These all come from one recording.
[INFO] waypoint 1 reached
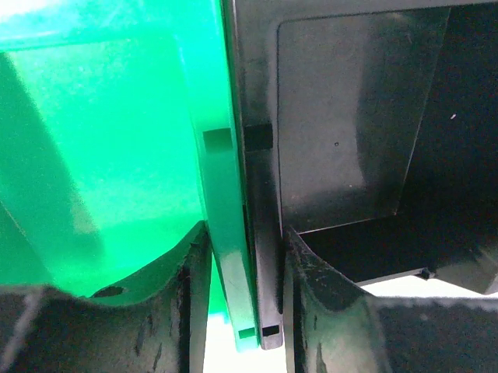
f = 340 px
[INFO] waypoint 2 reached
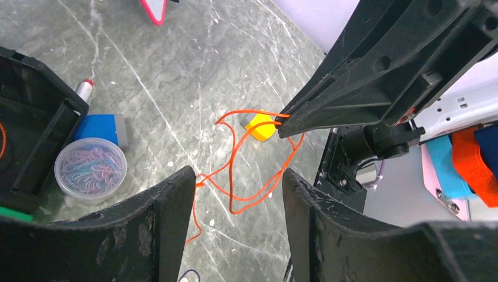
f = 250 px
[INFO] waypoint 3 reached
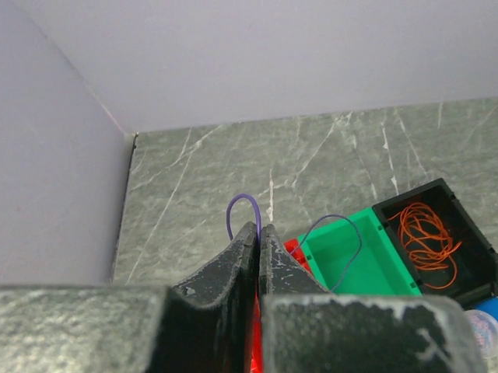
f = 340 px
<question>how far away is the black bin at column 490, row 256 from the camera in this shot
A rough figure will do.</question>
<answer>Around 43 centimetres.</answer>
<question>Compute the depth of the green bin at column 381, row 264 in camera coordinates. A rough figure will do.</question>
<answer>Around 51 centimetres.</answer>
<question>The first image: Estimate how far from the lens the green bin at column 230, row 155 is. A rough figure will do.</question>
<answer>Around 10 centimetres.</answer>
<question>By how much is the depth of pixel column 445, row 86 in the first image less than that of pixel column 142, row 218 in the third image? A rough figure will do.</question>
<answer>47 centimetres.</answer>
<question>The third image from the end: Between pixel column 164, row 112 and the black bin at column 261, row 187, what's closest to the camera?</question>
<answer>The black bin at column 261, row 187.</answer>
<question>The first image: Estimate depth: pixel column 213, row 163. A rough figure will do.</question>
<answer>Around 10 centimetres.</answer>
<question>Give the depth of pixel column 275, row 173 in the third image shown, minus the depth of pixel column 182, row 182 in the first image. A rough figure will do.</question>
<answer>45 centimetres.</answer>
